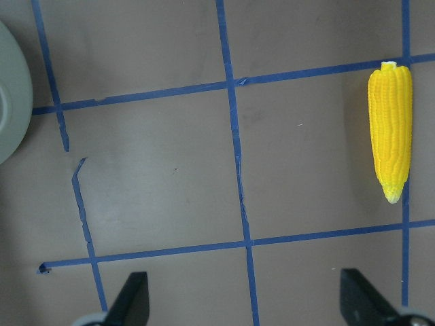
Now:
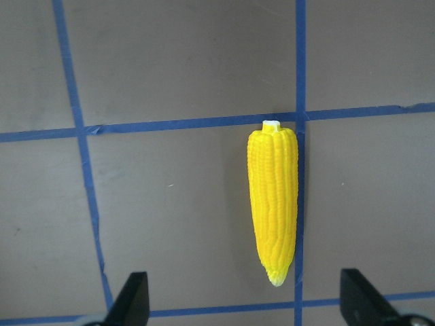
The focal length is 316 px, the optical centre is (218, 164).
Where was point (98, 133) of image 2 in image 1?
[244, 84]
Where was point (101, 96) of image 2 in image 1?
[248, 54]
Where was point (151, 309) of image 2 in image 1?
[280, 234]
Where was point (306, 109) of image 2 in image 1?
[410, 54]
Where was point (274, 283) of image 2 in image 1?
[391, 200]
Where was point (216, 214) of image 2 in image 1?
[337, 147]
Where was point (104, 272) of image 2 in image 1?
[243, 202]
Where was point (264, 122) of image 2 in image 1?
[383, 63]
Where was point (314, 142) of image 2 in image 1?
[418, 81]
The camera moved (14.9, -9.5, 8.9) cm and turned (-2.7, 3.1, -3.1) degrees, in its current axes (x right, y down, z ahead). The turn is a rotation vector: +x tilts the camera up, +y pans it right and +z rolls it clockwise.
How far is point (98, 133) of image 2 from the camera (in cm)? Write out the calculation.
In image 1: (244, 84)
Lens distortion: small
Corrected for the turn = (244, 84) rotated by (2.7, -3.1, 3.1) degrees = (232, 69)
Disparity in x = 232 - 98 = 134 px
Pixels from centre = 232 - 218 = 14 px
Depth = (focal length × move right - pixels from centre × move ahead) / disparity = (316 × 14.9 - 14 × 8.9) / 134 = (4708.4 - 124.6) / 134 = 4583.8 / 134 = 34.2 cm
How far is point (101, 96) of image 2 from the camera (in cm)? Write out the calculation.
In image 1: (248, 54)
Lens distortion: small
Corrected for the turn = (248, 54) rotated by (2.7, -3.1, 3.1) degrees = (238, 39)
Disparity in x = 238 - 101 = 137 px
Pixels from centre = 238 - 218 = 20 px
Depth = (focal length × move right - pixels from centre × move ahead) / disparity = (316 × 14.9 - 20 × 8.9) / 137 = (4708.4 - 178) / 137 = 4530.4 / 137 = 33.1 cm
